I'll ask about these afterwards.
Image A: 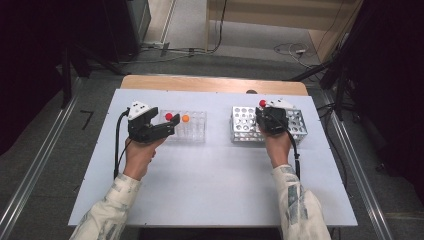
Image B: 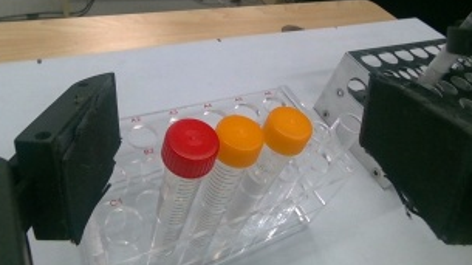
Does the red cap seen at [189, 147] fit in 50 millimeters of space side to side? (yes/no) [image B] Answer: yes
